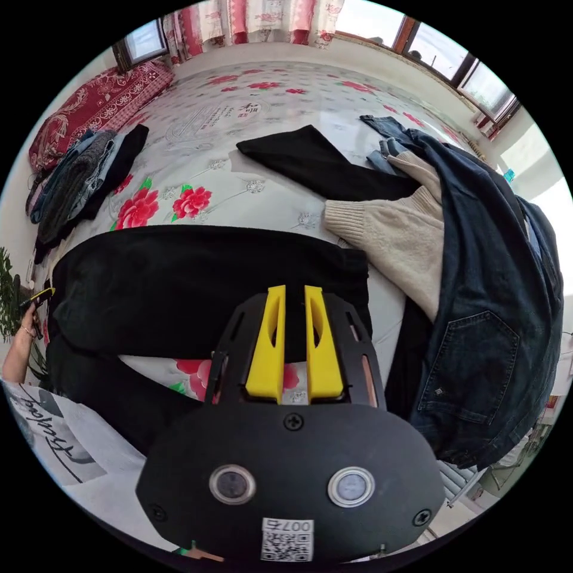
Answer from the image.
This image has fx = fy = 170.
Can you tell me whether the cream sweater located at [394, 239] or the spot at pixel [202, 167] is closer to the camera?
the cream sweater located at [394, 239]
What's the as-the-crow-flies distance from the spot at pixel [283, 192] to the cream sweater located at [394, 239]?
31.4 cm
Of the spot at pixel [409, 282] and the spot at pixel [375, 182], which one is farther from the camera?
the spot at pixel [375, 182]
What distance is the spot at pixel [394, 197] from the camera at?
40.6 cm
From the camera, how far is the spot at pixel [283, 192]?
41.3 cm
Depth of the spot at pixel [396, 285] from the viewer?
37.3 cm
